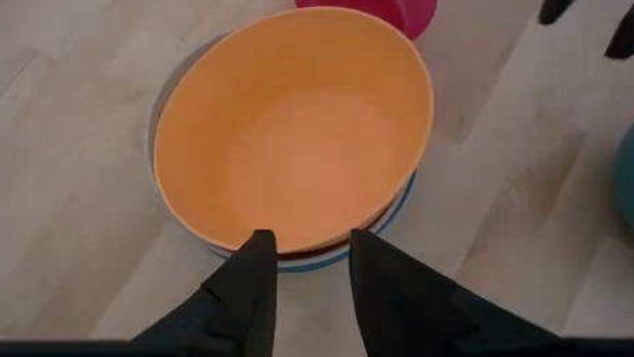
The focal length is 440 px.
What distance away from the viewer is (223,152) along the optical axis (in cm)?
27.8

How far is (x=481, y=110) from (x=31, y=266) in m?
0.401

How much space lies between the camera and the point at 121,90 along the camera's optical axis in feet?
1.247

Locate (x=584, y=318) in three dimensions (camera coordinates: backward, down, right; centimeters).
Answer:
(-35.9, 10.8, 20.6)

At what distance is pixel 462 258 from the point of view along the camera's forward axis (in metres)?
0.364

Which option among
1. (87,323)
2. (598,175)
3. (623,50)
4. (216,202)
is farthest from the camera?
(598,175)

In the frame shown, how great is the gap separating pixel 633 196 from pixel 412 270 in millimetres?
327

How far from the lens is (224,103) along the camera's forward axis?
0.282m

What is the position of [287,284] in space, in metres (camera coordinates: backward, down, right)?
(-0.346, 0.083, -0.024)

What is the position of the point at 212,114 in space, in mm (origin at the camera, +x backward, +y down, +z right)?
(-279, -41, -68)

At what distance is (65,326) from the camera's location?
1.063 ft

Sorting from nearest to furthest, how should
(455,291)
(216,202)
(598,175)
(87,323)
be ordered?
(455,291) < (216,202) < (87,323) < (598,175)

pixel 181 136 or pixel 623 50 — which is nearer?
pixel 623 50

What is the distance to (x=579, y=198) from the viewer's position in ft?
1.265

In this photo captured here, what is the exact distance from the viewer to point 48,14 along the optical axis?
15.56 inches

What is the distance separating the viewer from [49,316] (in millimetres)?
325

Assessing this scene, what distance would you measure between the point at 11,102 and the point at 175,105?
21.4 centimetres

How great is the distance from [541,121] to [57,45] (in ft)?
1.455

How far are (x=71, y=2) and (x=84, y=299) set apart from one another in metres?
0.280

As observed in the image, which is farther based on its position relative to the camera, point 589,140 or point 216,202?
point 589,140

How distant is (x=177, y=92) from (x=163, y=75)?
0.135 meters

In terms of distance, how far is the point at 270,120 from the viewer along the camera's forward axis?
285 mm

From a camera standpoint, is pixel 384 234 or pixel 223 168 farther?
pixel 384 234
